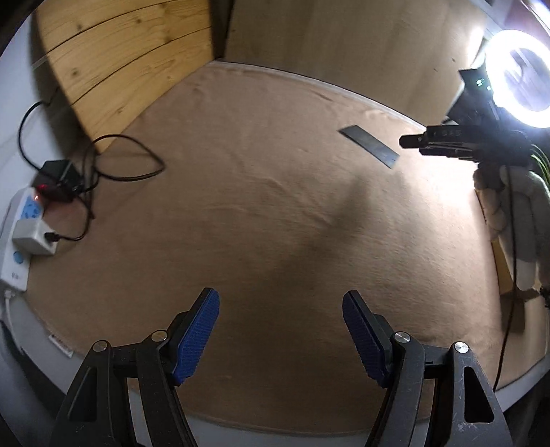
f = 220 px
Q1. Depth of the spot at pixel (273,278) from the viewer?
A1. about 18.7 cm

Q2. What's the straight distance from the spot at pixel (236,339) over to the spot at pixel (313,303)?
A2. about 7.3 cm

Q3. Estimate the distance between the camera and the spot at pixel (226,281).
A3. about 17.9 cm

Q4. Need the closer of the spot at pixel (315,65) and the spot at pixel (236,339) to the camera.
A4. the spot at pixel (236,339)

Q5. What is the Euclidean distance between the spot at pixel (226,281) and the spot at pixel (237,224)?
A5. about 5.6 cm

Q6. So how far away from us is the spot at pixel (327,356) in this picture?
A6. about 15.8 cm

